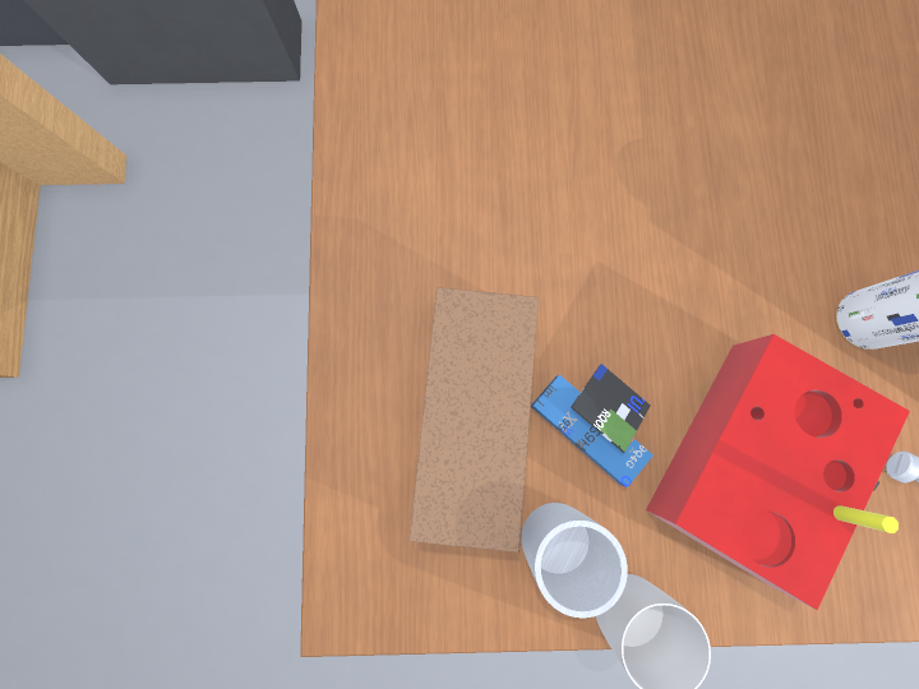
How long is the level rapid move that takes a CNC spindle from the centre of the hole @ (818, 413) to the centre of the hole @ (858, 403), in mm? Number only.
40

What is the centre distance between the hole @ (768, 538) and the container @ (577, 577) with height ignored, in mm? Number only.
176

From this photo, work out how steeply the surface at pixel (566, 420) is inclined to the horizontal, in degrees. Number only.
0

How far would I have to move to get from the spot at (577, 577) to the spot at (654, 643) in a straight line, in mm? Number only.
103

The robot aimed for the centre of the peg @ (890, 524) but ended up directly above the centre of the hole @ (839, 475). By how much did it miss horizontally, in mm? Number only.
33

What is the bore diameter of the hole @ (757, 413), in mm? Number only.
13

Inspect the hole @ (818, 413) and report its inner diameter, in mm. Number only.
44

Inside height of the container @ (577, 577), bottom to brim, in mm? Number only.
98

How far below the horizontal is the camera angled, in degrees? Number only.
81

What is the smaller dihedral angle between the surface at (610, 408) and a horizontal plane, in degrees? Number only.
30

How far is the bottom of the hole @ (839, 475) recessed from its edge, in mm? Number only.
10

